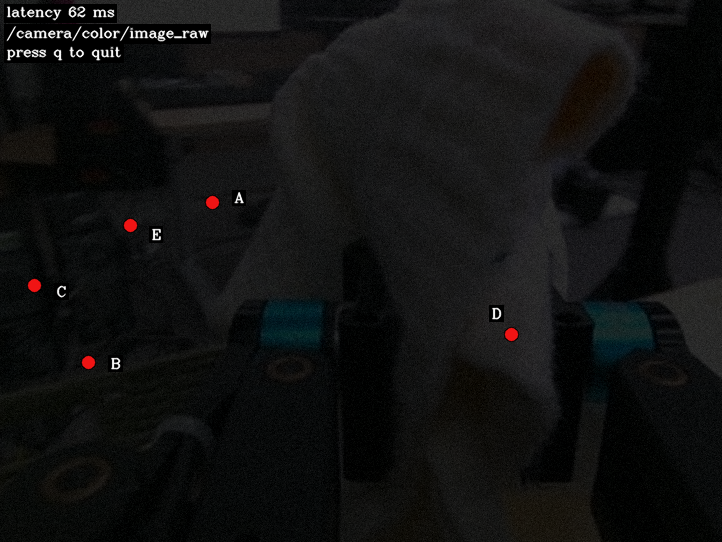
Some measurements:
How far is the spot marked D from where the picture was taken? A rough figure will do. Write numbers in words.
Eight centimetres
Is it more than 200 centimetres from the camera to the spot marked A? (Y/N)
Y
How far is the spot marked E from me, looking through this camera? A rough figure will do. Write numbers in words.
Two hundred thirty-one centimetres
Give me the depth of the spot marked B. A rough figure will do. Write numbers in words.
One hundred fifty-five centimetres
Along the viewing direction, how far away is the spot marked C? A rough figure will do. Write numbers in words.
One hundred forty-one centimetres
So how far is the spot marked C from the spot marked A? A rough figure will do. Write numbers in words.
One hundred twenty-three centimetres
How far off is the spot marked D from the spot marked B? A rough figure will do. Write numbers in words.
One hundred sixty-eight centimetres
